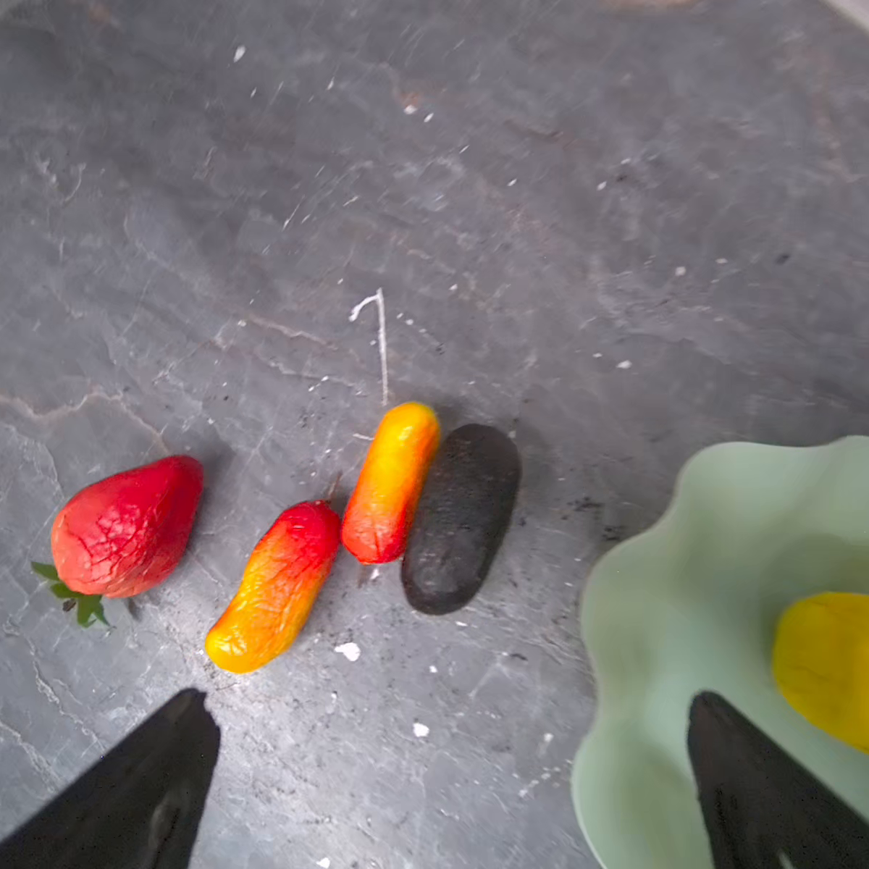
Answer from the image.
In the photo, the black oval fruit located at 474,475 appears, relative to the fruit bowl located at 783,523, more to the left.
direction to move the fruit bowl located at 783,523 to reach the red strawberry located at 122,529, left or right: left
